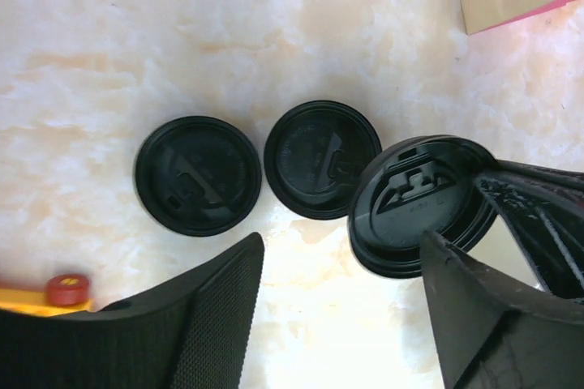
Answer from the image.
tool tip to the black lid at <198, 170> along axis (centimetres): 11.2
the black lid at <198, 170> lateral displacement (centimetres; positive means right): -11.4
